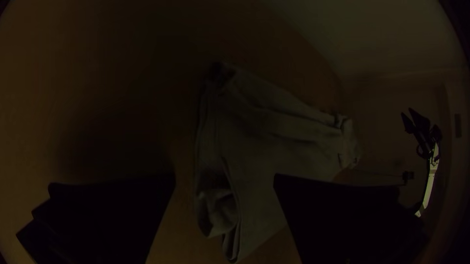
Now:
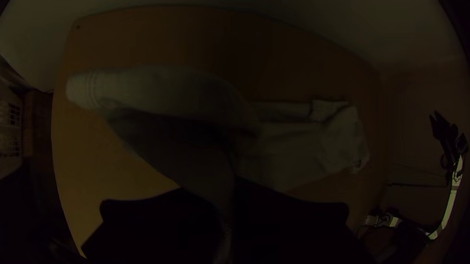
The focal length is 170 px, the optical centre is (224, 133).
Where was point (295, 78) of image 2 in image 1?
[296, 79]
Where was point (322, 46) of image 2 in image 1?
[309, 49]
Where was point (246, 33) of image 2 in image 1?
[249, 11]
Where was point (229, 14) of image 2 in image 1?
out of view
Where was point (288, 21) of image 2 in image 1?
[282, 15]
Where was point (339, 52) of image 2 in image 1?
[319, 58]
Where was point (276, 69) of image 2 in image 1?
[281, 63]
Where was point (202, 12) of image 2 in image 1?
out of view
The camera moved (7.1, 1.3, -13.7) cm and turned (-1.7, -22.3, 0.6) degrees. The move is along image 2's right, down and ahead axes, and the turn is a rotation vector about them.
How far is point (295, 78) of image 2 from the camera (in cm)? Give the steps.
Same point in image 1: (296, 79)
Lens distortion: too large to triangulate
Depth by eye ~ 34.7 cm
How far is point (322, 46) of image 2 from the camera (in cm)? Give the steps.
Same point in image 1: (309, 49)
Lens distortion: too large to triangulate
Depth by eye ~ 40.9 cm
